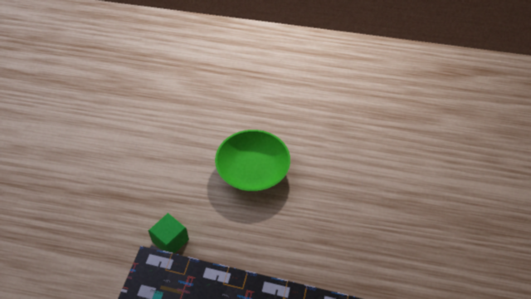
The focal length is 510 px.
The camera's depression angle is 53°.
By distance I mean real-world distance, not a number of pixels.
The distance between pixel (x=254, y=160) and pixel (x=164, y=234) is 169 mm.
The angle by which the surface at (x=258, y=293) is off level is 0°.
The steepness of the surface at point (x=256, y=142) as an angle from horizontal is 42°.
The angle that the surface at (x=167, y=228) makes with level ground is 0°.
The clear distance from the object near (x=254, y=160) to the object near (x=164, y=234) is 83 mm.
